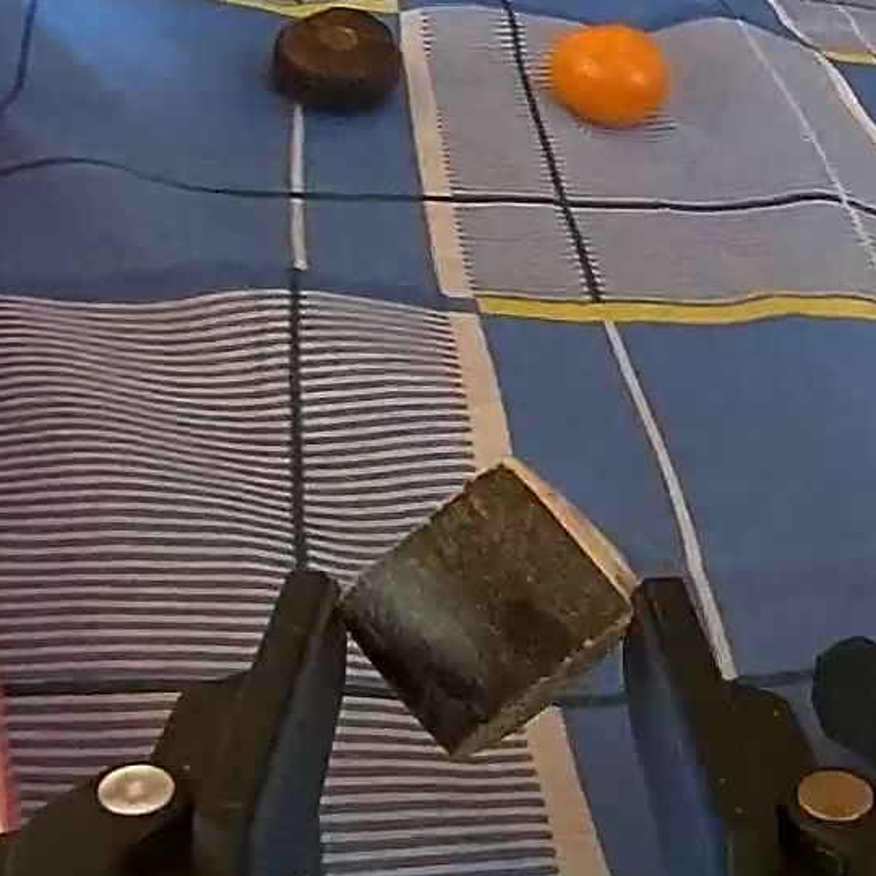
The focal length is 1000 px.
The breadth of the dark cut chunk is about 27 millimeters.
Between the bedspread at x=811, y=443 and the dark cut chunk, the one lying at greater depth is the bedspread.
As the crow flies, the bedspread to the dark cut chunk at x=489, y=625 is 150 millimeters.
